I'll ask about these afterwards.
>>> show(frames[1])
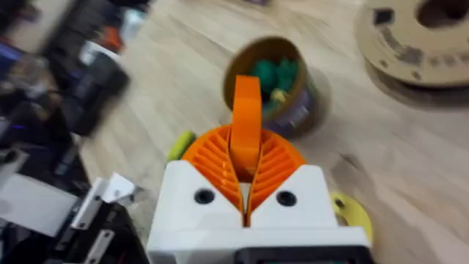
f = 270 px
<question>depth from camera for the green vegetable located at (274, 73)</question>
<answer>Around 44.1 cm</answer>
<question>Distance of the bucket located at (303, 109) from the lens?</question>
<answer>Around 39.8 cm</answer>
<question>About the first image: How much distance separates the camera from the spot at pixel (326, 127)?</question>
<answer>Around 43.7 cm</answer>
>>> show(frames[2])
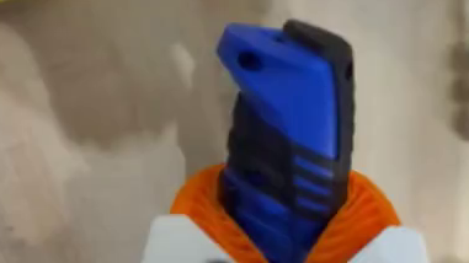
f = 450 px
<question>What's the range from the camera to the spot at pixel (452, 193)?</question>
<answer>Around 35.7 cm</answer>
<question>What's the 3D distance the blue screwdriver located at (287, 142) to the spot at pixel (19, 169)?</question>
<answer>Around 14.2 cm</answer>
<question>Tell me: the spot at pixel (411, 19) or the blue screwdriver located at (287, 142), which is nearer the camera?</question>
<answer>The blue screwdriver located at (287, 142)</answer>
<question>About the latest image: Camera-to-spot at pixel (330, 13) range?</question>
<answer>Around 25.3 cm</answer>
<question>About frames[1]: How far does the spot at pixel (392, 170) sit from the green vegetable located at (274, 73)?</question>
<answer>Around 22.4 cm</answer>
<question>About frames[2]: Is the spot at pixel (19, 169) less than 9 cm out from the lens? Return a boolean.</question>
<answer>False</answer>
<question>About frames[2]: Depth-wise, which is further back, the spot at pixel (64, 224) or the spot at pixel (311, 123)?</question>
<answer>The spot at pixel (64, 224)</answer>
